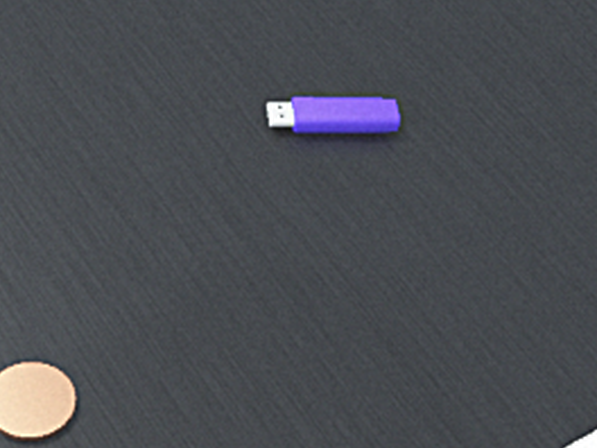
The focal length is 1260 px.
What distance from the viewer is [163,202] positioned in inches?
13.29

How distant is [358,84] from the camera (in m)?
0.378

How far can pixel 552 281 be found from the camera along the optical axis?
33.9cm

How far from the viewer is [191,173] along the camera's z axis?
0.346 meters

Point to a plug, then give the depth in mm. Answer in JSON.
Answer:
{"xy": [335, 116], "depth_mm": 359}

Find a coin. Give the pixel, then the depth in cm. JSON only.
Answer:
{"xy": [30, 401], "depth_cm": 29.0}
